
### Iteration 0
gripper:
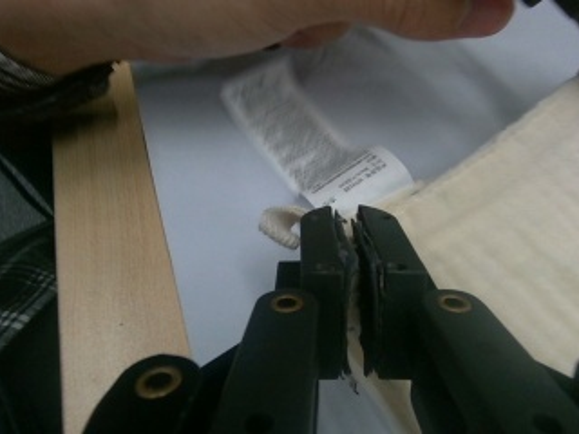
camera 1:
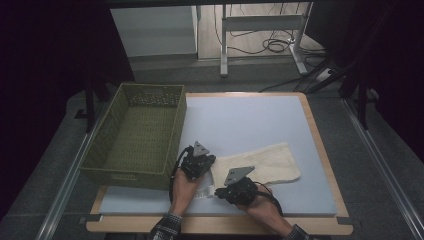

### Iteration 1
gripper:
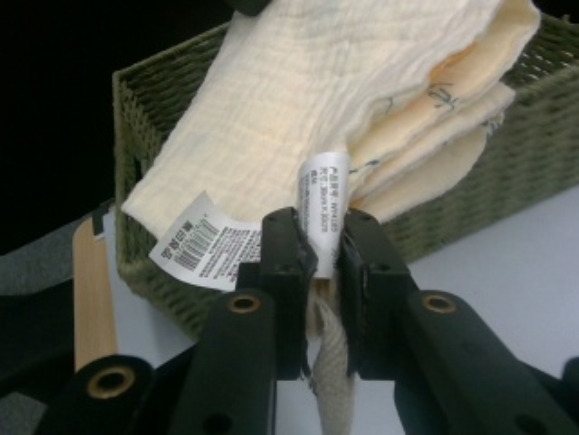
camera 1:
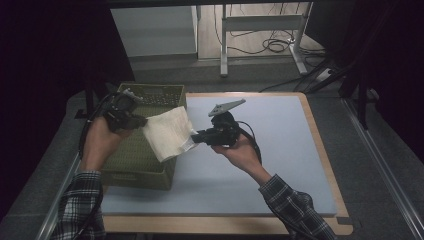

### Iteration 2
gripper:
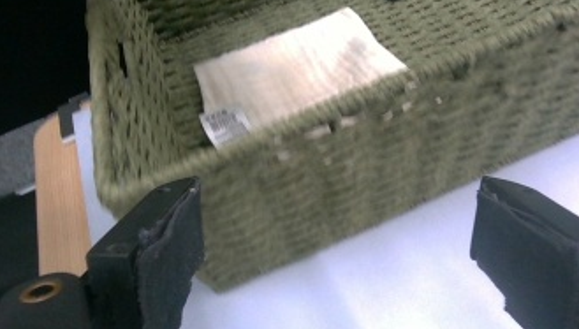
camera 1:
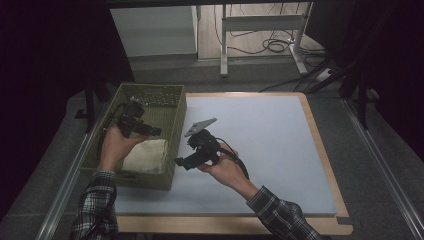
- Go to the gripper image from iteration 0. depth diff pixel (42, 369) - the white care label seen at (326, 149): 6.1 cm
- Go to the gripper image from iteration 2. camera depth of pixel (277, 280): 22.6 cm
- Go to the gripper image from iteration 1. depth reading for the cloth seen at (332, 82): 16.2 cm
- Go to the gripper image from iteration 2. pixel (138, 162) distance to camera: 17.3 cm
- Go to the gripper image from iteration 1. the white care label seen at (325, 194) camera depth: 10.2 cm
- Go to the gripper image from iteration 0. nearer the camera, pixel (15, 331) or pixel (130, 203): pixel (130, 203)
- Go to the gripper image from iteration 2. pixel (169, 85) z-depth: 33.7 cm
